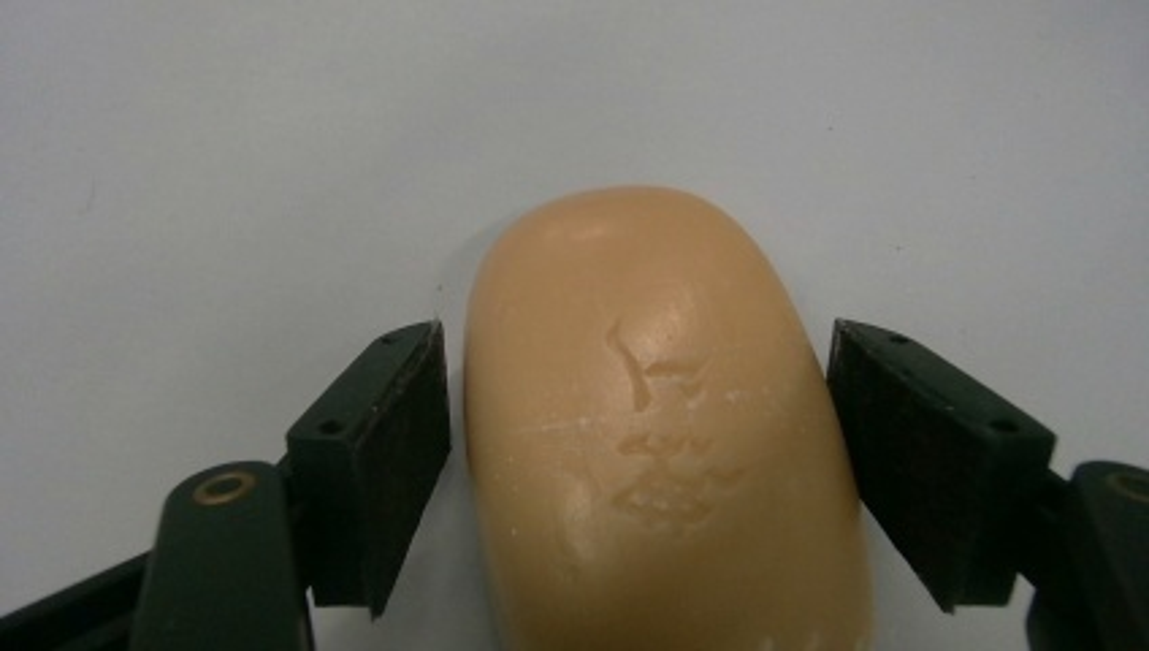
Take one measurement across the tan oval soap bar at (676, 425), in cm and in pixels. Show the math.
Real size: about 4.8 cm
Opposite edges: (468, 452), (829, 407)
Apparent size = sqrt((829 - 468)^2 + (452 - 407)^2) = 364 px
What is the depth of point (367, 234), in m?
0.12
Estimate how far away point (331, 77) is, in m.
0.14
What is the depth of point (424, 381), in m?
0.08
